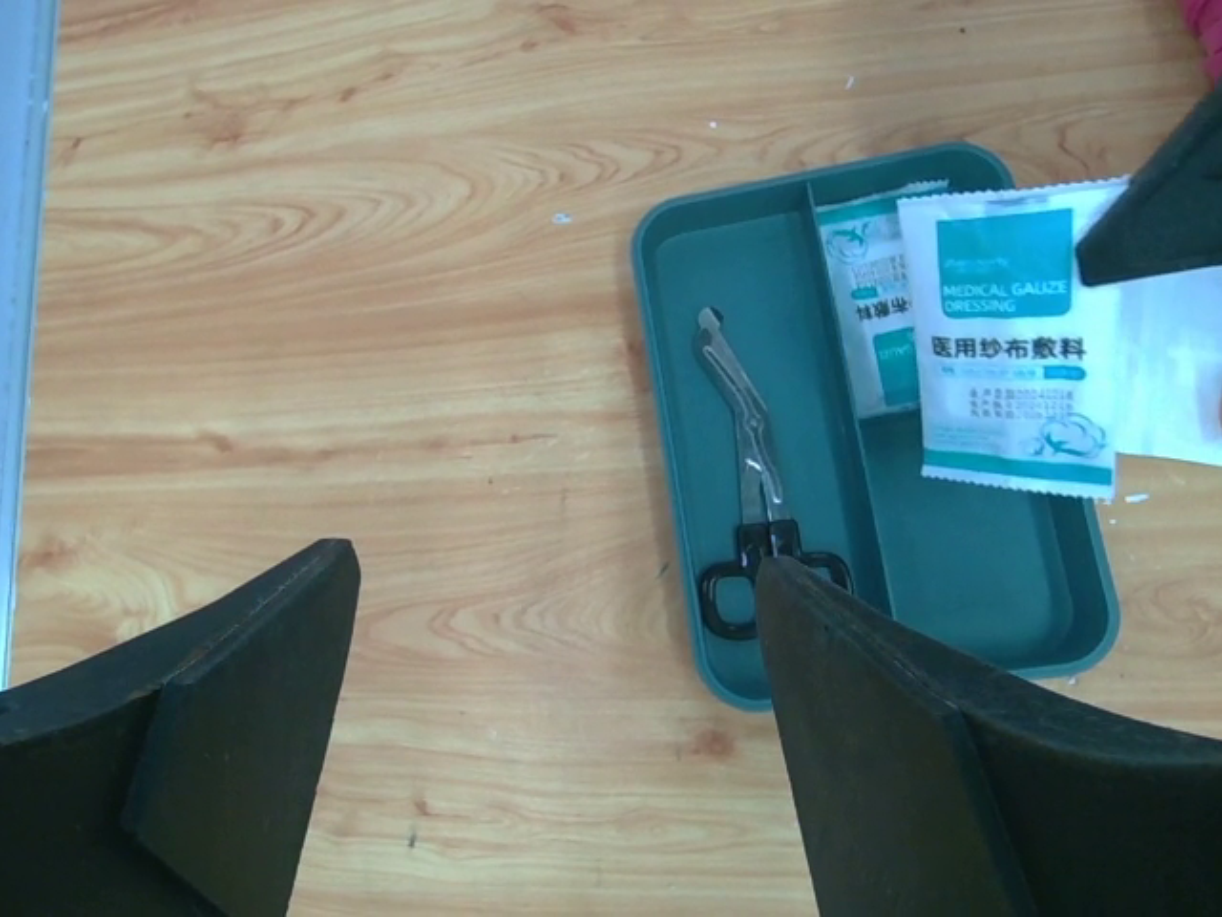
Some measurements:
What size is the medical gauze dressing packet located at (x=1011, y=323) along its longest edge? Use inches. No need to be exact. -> 4
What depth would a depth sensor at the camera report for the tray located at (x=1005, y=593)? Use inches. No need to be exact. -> 13
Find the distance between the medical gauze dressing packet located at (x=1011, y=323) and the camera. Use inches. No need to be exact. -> 10
